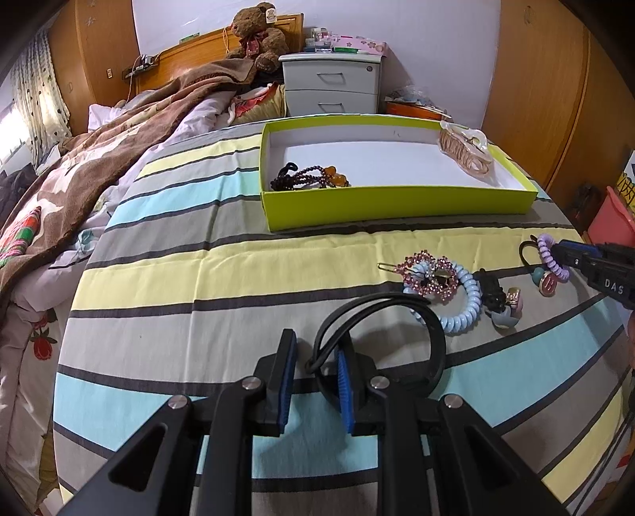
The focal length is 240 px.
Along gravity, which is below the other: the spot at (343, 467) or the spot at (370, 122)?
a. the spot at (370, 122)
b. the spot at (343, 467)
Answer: b
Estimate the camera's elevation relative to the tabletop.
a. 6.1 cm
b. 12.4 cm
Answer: b
